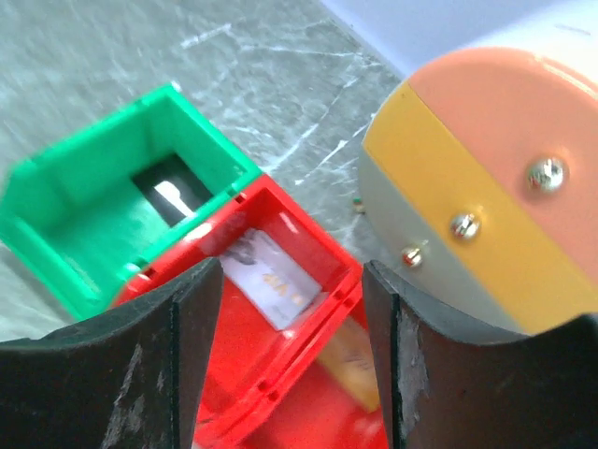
what's the real distance the spot at column 433, row 136 to the spot at column 405, row 369 0.220 meters
depth of the spot at column 189, row 262 0.292 meters
delta depth the spot at column 106, row 163 vs the spot at column 433, row 136? 0.052 meters
Ranking the spot at column 235, row 150 and the spot at column 180, row 74 by distance from the camera, which comes out farther? The spot at column 180, row 74
Work out how far the spot at column 189, row 262 is from the spot at column 180, row 74. 0.255 meters
the depth at the spot at column 14, row 382? 0.049 meters
